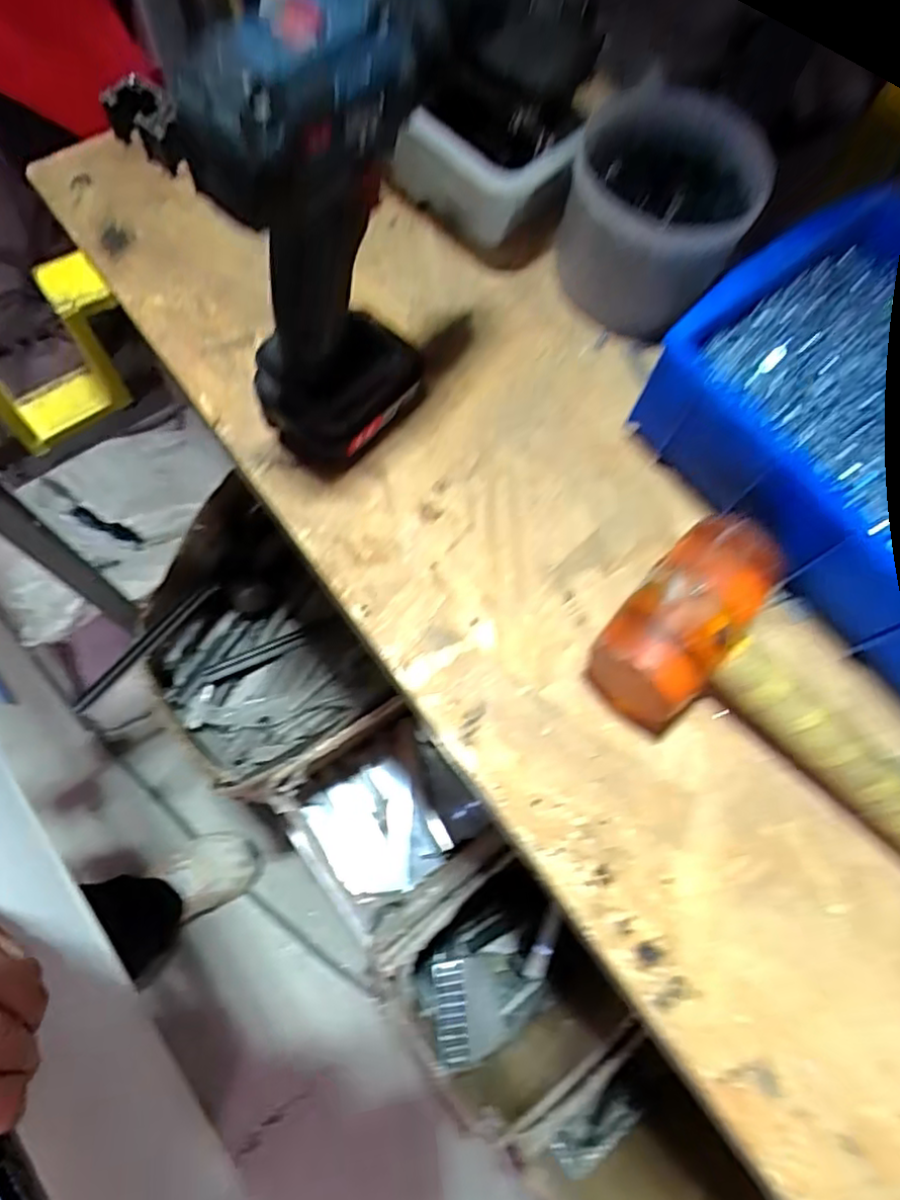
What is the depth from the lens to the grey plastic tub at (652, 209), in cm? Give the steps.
Edges: (724, 100), (585, 316)
Actual size across the line of sight ≈ 16.8 cm
Size in the image = √((724 − 585)² + (316 − 100)²) = 257 px
Focal length ≈ 690 px
Distance = focal length × actual size ÷ size in the image = 690 × 16.8 ÷ 257 = 45.1 cm
